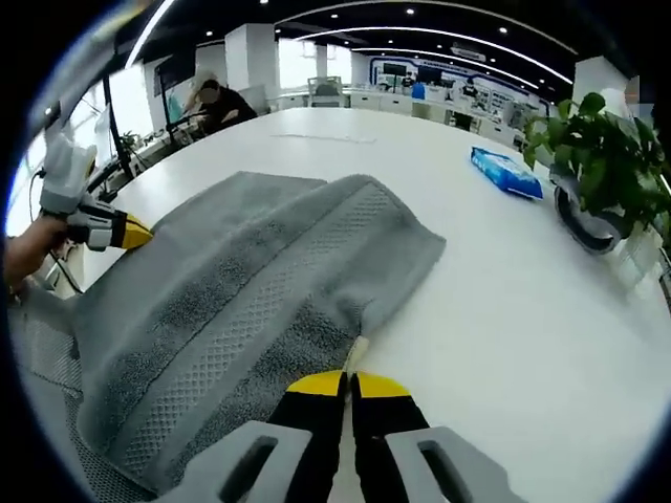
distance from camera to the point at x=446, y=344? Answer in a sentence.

I'd estimate 13.2 cm.

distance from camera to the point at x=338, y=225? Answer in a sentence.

I'd estimate 17.8 cm.

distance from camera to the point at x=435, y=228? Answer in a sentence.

I'd estimate 21.7 cm.

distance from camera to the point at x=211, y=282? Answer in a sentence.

I'd estimate 13.7 cm.

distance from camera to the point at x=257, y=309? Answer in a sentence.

I'd estimate 12.9 cm.

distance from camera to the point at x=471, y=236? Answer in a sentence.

I'd estimate 21.2 cm.

